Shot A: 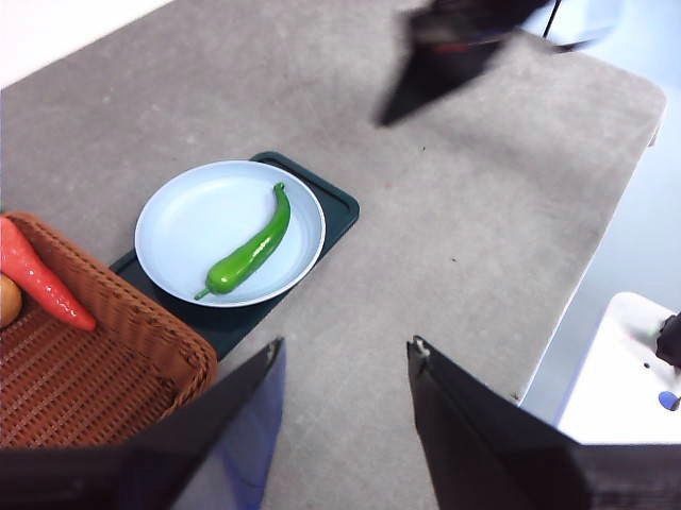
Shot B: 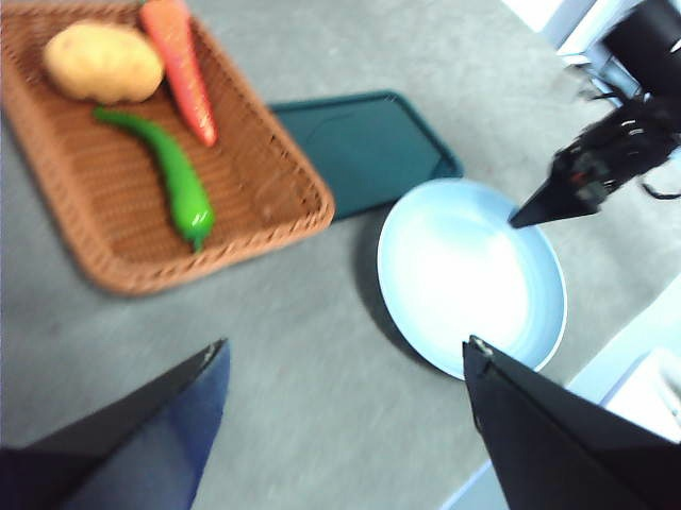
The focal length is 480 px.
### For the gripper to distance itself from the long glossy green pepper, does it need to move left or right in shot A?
right

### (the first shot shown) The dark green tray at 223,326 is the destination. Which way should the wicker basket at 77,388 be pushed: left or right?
right

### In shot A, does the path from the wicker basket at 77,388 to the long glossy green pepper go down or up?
up

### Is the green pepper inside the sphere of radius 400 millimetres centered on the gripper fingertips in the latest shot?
yep

